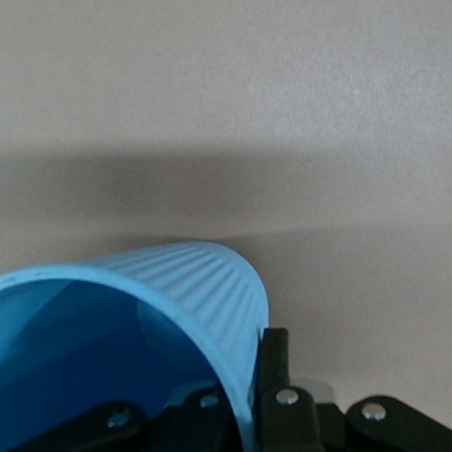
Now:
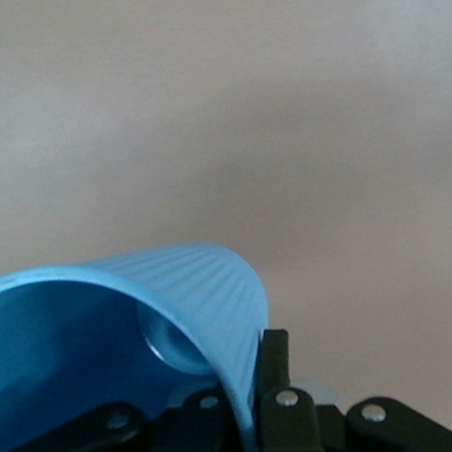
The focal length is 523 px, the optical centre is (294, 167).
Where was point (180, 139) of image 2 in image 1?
out of view
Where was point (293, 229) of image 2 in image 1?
out of view
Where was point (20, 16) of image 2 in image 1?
out of view
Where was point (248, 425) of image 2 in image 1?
on the gripper
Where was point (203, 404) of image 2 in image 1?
on the gripper
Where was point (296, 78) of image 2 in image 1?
out of view
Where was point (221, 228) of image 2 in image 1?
out of view
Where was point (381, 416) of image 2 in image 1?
on the gripper
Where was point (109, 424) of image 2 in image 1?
on the gripper
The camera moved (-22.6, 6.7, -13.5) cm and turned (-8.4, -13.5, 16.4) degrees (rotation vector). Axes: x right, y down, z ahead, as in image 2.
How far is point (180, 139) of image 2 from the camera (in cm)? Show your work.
Same point in image 1: out of view, so can't triangulate
Depth ~ 41.6 cm
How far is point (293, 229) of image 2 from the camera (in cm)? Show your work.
Same point in image 1: out of view, so can't triangulate
Depth ~ 42.0 cm
